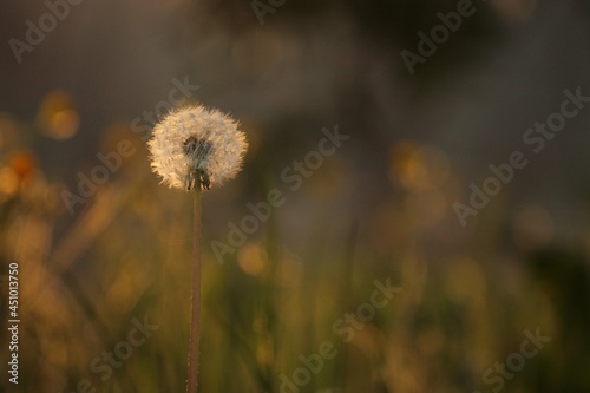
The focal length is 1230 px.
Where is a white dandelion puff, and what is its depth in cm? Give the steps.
Position in the image: (196, 148)
Edge pixels: (150, 151), (247, 144)
Size in pixels = √((247 − 150)² + (151 − 144)²) = 97 px
True size ≈ 4.5 cm
Depth = focal length × true size / size in pixels = 1230 × 4.5 / 97 = 57.1 cm
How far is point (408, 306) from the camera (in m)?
0.73
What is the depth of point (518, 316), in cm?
82.1
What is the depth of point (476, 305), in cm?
79.5
